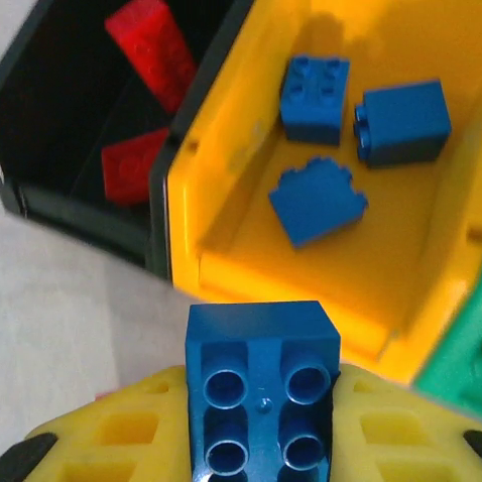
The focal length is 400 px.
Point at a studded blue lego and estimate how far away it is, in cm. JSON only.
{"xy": [401, 123], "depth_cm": 19.8}
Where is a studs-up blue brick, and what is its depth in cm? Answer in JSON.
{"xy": [262, 361], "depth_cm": 8.2}
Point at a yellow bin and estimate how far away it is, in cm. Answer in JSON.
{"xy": [392, 275], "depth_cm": 21.0}
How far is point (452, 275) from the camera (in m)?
0.13
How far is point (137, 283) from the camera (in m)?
0.24
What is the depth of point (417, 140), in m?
0.20
